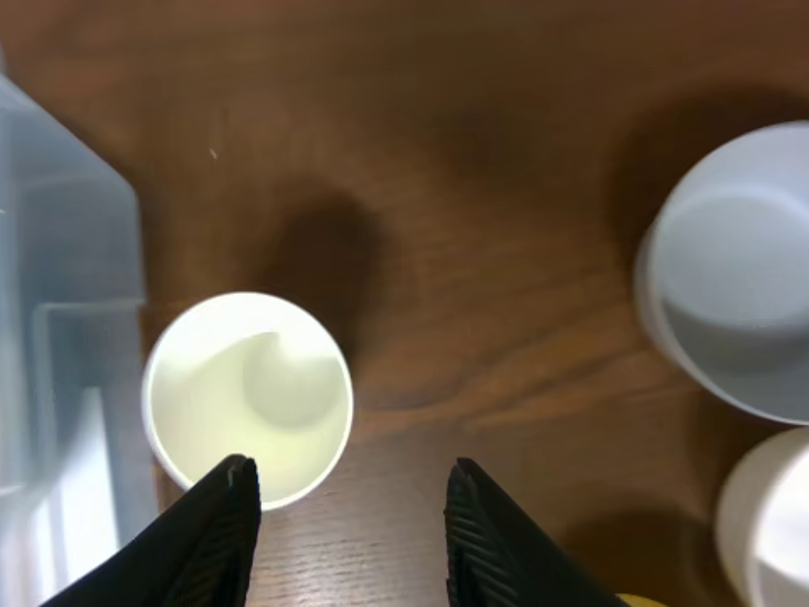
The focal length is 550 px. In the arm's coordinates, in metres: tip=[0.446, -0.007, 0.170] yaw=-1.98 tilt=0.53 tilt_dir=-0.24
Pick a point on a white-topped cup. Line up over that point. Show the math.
White-topped cup: at (228, 368)
Where the gripper would land: (383, 405)
Error right in the image ≈ -0.067 m
Error up in the image ≈ 0.019 m
Image right, in the arm's axes = (cos(yaw), sin(yaw)) = (cos(-1.98), sin(-1.98)) = (-0.398, -0.917)
Image up, in the arm's axes = (-sin(yaw), cos(yaw)) = (0.917, -0.398)
Move = error right × image right + error up × image up = -0.067 × (-0.398, -0.917) + 0.019 × (0.917, -0.398) = (0.044, 0.054) m
Target = tip + move = (0.446, -0.007) + (0.044, 0.054) = (0.490, 0.047) m
Distance to move = √(0.044² + 0.054²) = 0.070 m
Lined up before the move (within 0.02 m)? 0.070 ≥ 0.02, so no
